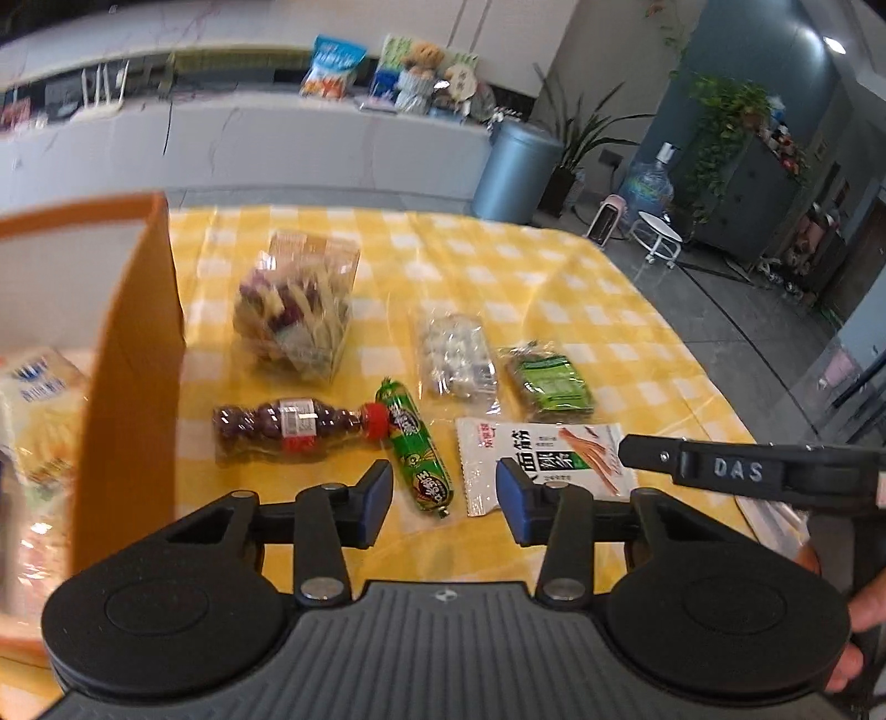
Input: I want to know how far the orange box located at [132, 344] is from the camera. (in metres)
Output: around 0.131 metres
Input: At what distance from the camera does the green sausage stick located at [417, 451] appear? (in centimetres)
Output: around 22.4 centimetres
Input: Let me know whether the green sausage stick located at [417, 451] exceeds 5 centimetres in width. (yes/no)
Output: no
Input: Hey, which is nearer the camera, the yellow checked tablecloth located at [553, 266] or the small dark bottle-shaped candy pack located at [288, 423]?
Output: the small dark bottle-shaped candy pack
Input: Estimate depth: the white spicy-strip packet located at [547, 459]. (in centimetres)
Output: around 25.6 centimetres
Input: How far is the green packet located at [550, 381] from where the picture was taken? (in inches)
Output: around 11.7 inches
